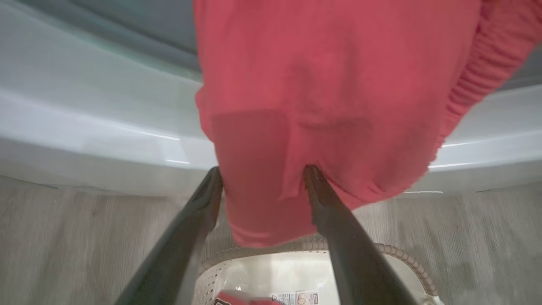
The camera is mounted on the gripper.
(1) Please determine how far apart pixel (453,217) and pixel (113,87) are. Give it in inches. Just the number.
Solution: 23.5
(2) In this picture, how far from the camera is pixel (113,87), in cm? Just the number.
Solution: 10.3
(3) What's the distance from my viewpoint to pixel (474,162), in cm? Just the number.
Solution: 15.6
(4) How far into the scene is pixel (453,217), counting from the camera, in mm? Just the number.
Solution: 427
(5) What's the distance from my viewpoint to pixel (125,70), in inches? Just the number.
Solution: 3.6
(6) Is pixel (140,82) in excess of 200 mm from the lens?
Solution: no
